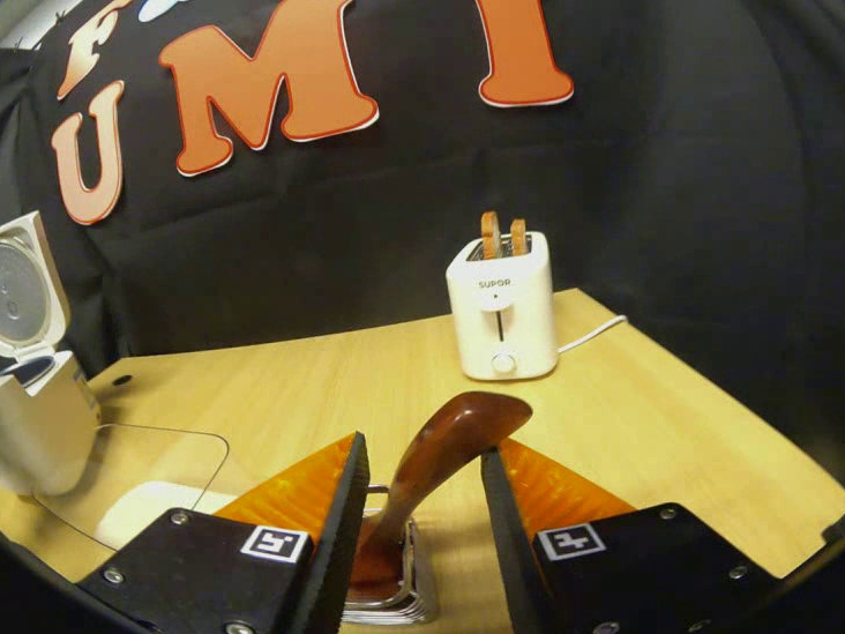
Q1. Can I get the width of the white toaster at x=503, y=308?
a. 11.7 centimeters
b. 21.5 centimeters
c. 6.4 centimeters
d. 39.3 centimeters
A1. a

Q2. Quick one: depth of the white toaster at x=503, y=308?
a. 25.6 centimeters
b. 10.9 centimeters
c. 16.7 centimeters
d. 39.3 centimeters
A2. d

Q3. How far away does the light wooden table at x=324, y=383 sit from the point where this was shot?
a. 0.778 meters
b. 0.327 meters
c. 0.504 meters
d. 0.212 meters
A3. c

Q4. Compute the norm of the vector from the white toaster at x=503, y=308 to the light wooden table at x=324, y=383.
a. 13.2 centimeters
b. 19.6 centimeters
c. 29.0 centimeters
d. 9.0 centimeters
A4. c

